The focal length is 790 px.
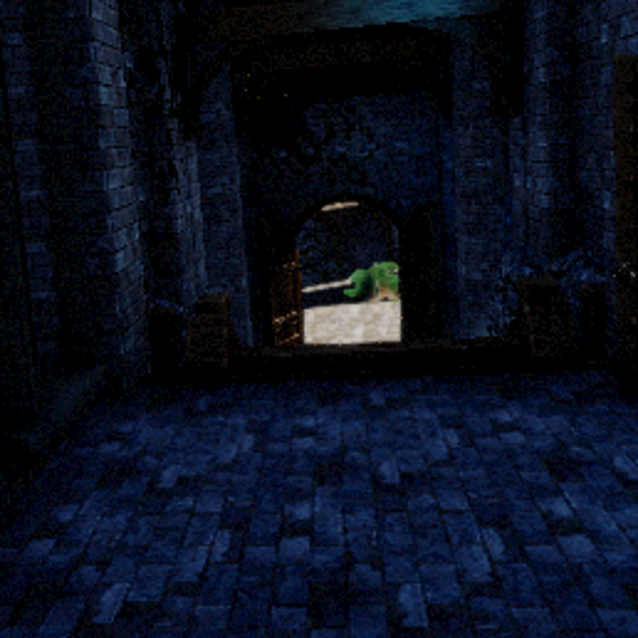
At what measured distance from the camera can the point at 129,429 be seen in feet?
21.2

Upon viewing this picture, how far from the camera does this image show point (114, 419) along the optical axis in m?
6.69

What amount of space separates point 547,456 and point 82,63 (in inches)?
187

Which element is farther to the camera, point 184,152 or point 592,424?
point 184,152

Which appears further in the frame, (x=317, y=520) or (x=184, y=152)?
(x=184, y=152)

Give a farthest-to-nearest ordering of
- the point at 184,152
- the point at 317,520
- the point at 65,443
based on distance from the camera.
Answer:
the point at 184,152 > the point at 65,443 > the point at 317,520

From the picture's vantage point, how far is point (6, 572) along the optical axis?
14.3 feet

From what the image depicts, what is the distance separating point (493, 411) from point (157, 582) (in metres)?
3.24

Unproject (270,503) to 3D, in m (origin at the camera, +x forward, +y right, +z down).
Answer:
(5.11, -0.34, 1.13)

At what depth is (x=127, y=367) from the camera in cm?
714

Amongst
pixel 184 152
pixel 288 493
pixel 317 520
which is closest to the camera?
pixel 317 520

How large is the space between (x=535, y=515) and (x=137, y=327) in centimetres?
413

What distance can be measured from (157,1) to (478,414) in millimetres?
6129

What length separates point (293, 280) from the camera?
19.3 meters

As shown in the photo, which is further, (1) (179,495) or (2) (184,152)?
(2) (184,152)

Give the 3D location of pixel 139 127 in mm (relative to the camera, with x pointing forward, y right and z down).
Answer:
(9104, -2182, -2318)

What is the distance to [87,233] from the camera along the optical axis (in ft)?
22.2

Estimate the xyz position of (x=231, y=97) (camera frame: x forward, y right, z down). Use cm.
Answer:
(1580, -187, -460)

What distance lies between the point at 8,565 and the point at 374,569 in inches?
80.4

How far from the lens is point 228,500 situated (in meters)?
5.16

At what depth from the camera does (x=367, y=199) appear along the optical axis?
1918 cm

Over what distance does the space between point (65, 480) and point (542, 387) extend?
4.00 m

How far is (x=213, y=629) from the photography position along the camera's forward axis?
387cm
